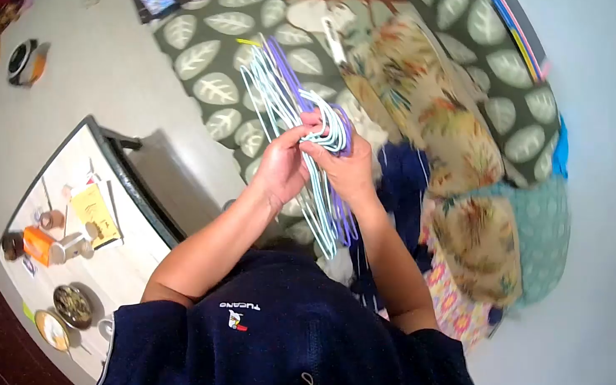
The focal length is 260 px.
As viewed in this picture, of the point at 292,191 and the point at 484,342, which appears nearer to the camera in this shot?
the point at 292,191

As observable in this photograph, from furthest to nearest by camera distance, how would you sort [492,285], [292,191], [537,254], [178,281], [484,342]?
[484,342] > [492,285] > [537,254] > [292,191] > [178,281]

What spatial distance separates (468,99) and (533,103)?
0.276 metres

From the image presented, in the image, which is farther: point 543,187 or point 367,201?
point 543,187

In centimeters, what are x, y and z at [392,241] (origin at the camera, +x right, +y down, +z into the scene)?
(11.6, 6.7, 33.4)

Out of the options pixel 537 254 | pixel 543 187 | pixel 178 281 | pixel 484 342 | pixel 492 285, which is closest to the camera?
pixel 178 281

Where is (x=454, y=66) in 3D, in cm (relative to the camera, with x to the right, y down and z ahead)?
(56.5, -47.5, 77.5)

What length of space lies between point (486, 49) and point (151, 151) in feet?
4.914

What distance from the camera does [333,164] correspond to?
30.3 cm

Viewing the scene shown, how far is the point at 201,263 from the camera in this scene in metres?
0.282

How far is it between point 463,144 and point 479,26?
1.454ft

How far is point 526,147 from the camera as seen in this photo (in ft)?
2.118

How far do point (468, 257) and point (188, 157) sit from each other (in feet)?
5.112

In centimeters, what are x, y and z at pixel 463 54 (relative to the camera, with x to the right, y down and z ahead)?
(52.7, -45.7, 65.3)

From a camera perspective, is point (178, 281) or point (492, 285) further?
point (492, 285)

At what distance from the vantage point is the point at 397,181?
97.3 cm

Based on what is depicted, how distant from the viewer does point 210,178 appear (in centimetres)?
132.9

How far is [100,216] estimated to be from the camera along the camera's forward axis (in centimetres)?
59.5

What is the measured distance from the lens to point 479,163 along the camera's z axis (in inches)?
32.26

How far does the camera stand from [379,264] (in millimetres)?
359

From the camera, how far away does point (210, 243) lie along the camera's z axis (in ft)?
0.956

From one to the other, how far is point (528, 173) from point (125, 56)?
206.6 cm

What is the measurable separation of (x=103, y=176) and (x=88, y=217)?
0.143m
